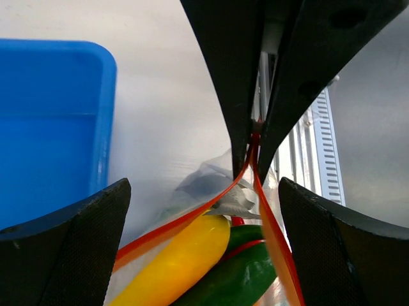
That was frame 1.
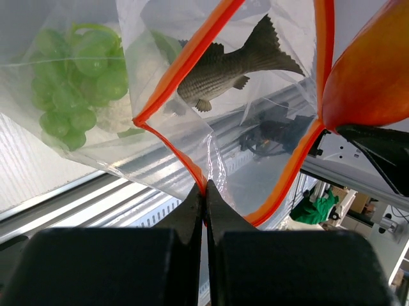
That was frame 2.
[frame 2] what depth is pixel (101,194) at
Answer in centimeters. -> 34.2
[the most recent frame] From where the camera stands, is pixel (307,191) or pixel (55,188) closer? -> pixel (55,188)
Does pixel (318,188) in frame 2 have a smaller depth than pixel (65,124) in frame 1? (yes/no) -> No
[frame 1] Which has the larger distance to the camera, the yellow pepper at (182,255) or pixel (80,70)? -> pixel (80,70)
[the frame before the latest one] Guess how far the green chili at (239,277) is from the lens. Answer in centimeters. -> 19.2
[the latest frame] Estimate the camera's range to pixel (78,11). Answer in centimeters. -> 24.1
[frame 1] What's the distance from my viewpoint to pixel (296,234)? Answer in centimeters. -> 12.4
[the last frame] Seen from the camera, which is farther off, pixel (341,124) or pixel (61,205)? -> pixel (61,205)
